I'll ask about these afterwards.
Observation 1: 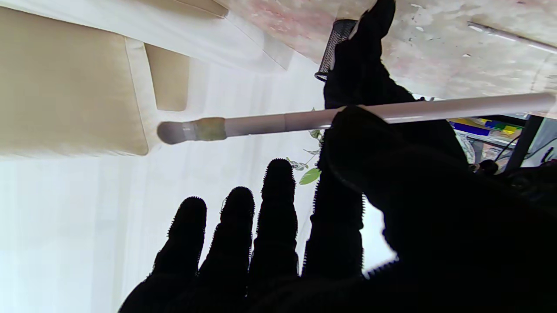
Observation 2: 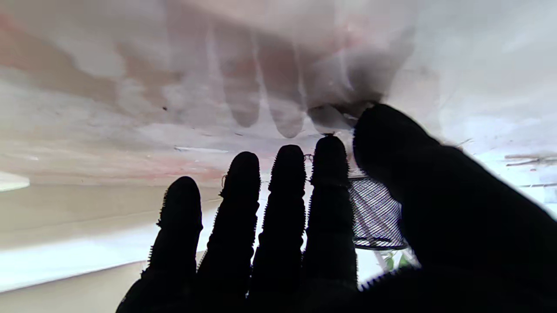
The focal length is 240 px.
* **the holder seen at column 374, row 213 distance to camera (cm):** 34.0
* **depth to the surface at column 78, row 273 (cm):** 36.8
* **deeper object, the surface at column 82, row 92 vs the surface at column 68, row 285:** surface at column 68, row 285
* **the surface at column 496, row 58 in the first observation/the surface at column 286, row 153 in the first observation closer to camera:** surface at column 496, row 58 in the first observation
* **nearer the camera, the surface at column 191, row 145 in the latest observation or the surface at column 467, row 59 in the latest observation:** surface at column 467, row 59 in the latest observation
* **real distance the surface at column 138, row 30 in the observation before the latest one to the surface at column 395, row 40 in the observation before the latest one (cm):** 45.7
